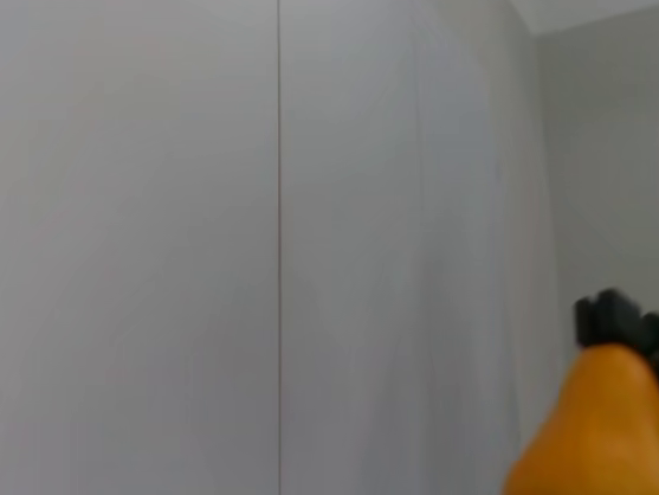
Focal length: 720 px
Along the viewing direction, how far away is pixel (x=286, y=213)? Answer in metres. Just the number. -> 0.717
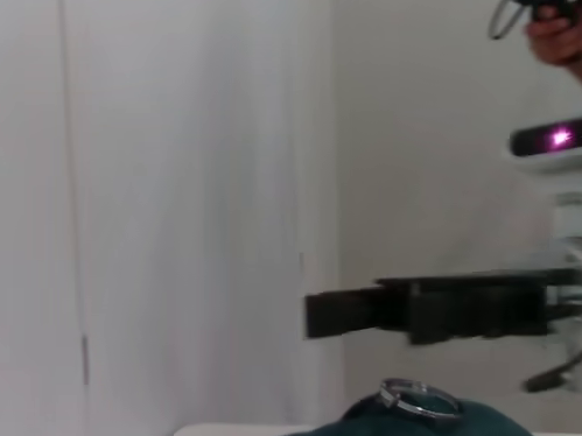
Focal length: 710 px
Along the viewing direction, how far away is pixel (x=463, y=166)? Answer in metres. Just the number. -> 1.609
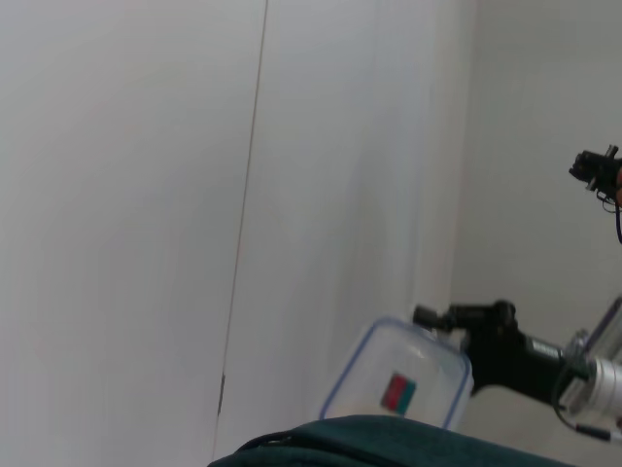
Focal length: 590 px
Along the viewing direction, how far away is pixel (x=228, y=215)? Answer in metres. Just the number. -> 0.661
